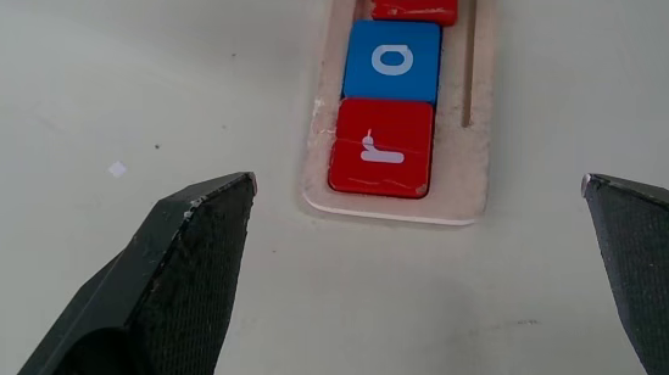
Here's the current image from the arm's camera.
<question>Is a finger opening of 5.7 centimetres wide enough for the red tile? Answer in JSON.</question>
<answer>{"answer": true}</answer>
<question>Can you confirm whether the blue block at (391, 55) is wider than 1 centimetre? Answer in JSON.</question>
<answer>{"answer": true}</answer>
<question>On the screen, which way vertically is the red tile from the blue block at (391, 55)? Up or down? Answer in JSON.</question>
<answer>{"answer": "down"}</answer>
